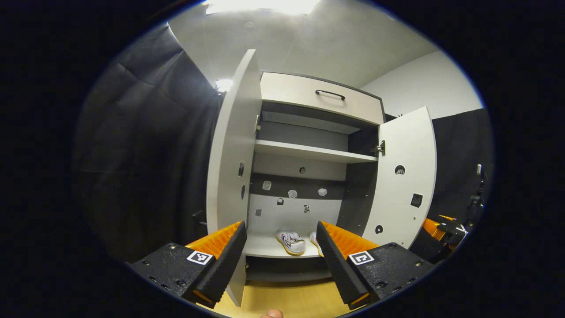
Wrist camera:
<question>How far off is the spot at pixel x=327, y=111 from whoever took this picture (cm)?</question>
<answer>42.4 cm.</answer>
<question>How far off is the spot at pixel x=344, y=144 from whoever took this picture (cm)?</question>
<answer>64.6 cm.</answer>
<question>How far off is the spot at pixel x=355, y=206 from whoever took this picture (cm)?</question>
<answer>50.8 cm.</answer>
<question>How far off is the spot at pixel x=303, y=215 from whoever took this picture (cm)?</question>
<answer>61.3 cm.</answer>
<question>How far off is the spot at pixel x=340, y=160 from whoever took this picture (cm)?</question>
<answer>53.2 cm.</answer>
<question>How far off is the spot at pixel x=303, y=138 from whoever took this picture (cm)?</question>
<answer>61.9 cm.</answer>
